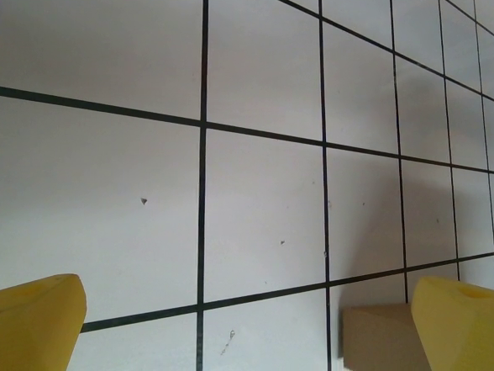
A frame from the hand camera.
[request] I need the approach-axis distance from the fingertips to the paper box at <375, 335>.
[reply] 7.9 centimetres.
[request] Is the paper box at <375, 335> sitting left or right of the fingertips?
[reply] Right.
